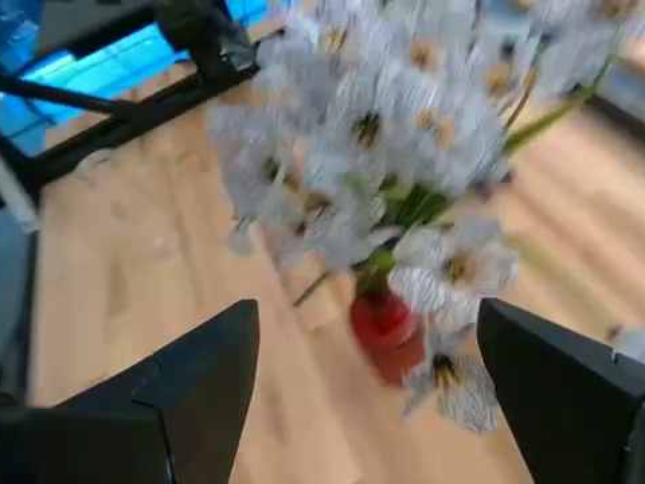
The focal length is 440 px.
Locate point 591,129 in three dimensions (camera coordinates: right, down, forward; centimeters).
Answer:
(30.5, -12.7, 48.2)

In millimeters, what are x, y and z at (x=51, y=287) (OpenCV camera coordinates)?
(-369, 61, 599)

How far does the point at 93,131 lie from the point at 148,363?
0.835m

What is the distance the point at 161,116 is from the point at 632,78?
0.703m

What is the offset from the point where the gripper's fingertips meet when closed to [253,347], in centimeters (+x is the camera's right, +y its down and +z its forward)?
(-2.9, 0.5, -1.1)

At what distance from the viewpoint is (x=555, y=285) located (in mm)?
396

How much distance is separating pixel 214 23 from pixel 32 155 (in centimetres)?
40.1

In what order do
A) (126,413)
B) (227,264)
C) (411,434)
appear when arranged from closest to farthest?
(126,413) → (411,434) → (227,264)

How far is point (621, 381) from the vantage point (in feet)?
0.209

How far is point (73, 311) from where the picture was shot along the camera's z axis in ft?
1.841

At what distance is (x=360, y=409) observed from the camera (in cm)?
38.7

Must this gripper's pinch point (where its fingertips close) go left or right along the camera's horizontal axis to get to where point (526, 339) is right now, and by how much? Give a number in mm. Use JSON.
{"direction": "right", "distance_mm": 26}

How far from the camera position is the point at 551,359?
75 millimetres

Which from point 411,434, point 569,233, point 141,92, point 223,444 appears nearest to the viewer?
point 223,444

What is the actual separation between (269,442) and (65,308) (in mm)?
348

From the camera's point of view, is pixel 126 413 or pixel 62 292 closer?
pixel 126 413

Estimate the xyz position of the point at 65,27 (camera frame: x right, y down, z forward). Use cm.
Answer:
(-58.3, -48.6, 99.3)

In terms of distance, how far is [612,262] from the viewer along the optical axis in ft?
1.287

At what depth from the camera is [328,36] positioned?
18.0 centimetres

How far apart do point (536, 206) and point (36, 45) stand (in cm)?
109.8

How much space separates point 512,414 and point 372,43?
149 millimetres

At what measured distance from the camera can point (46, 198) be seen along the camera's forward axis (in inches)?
28.81

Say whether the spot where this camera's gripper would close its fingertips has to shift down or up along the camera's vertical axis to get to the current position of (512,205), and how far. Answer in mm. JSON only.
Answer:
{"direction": "up", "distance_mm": 58}

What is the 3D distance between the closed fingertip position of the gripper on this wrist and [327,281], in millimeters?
365

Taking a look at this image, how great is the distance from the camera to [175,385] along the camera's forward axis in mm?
64

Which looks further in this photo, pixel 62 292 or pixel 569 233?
pixel 62 292

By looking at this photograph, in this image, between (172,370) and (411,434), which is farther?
(411,434)
